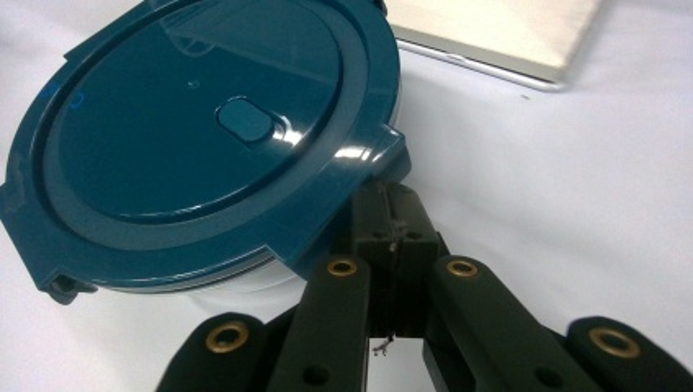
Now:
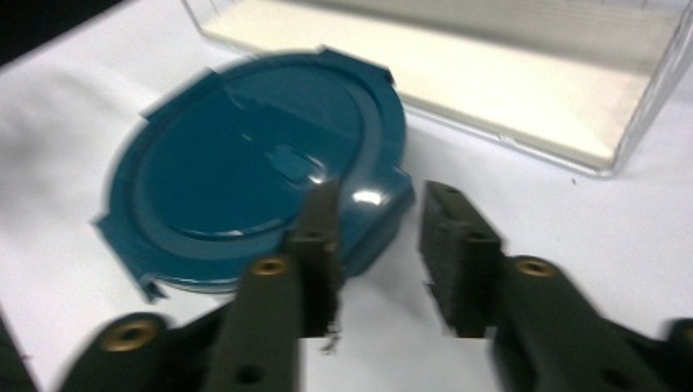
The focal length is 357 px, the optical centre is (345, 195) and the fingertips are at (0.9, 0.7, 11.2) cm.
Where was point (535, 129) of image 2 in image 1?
[486, 43]
